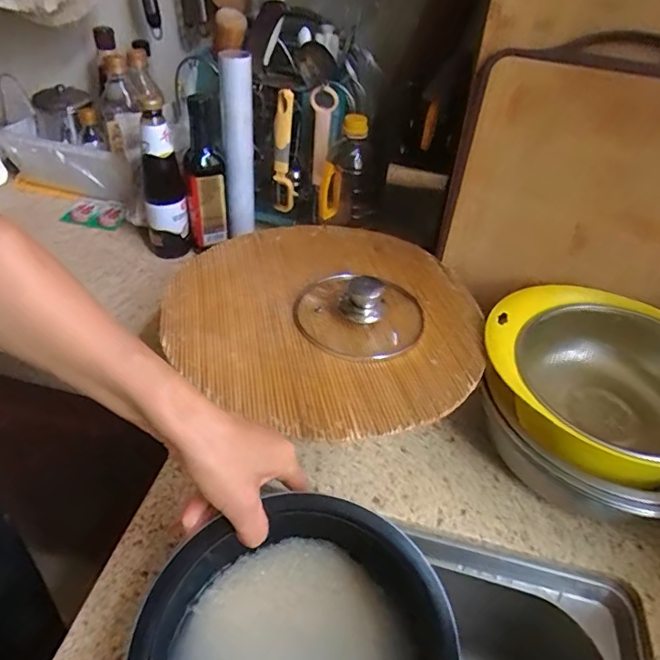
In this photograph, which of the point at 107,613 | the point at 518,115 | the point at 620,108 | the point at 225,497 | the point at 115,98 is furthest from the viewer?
the point at 115,98

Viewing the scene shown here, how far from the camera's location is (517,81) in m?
0.576

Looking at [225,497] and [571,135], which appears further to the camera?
[571,135]

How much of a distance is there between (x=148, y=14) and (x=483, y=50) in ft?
1.939

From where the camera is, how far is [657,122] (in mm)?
547

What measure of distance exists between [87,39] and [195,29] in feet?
0.698

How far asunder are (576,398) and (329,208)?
43.9 cm

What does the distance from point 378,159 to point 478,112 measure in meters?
0.256

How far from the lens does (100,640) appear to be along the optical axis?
42.3 centimetres

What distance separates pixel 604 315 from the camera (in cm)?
61.4

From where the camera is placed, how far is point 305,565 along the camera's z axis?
0.470 m

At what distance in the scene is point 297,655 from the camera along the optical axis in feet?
1.395

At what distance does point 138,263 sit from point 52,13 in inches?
17.44

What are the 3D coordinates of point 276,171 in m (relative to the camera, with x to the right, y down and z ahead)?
(-0.087, -0.259, 0.831)

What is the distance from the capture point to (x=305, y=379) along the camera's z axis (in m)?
0.501

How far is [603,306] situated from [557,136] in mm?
207

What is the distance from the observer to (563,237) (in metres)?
0.638

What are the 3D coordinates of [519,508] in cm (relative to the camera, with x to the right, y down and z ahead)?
(20.1, 19.0, 54.1)

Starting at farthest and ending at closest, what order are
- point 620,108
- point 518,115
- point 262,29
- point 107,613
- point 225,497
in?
point 262,29 → point 518,115 → point 620,108 → point 107,613 → point 225,497

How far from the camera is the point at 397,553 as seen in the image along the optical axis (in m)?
0.384

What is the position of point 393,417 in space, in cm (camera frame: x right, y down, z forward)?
(5.8, 8.1, 47.1)

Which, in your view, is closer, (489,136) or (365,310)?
(365,310)

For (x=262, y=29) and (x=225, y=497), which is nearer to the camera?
(x=225, y=497)
